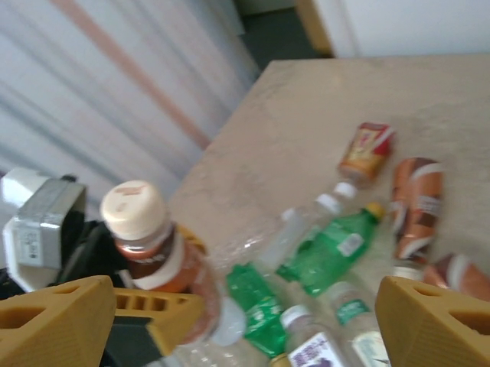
To get the green bottle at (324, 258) over to the white cap at (133, 208), would it have to go right or left in the image?
left

Compared with the green bottle, is the white cap at (133, 208) closer to the camera or farther from it?
closer

